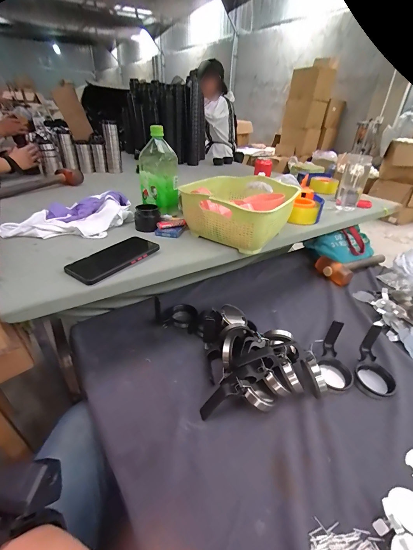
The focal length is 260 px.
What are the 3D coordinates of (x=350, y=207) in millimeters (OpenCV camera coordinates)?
(467, -219, 843)

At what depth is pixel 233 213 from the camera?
51.5 centimetres

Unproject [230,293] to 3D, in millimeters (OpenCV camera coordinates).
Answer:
(69, 54, 738)

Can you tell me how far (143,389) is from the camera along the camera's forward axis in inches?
18.66

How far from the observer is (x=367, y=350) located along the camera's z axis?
547 millimetres

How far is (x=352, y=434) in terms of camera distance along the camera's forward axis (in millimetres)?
434

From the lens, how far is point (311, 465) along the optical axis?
0.388 meters

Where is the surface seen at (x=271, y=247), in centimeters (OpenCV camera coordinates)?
(15.4, -6.6, 61.7)

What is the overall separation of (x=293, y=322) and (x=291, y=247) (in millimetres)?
468

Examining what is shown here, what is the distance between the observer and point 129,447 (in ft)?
1.324

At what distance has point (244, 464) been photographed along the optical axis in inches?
15.29

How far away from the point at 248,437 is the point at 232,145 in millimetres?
2448

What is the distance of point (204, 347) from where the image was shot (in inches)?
22.27

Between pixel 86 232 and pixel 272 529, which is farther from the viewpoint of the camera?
pixel 86 232

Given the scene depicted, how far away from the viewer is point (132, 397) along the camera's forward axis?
1.513 ft

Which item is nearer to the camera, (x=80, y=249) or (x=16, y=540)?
(x=16, y=540)

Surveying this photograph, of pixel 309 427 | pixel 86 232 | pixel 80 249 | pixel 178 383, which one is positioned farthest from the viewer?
pixel 86 232

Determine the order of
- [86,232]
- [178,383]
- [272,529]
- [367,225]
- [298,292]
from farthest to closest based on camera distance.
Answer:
1. [367,225]
2. [298,292]
3. [86,232]
4. [178,383]
5. [272,529]

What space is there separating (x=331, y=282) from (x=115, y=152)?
4.207ft

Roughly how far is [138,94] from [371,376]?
6.891 feet

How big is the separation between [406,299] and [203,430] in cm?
62.4

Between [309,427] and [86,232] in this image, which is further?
[86,232]

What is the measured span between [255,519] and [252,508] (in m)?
0.012
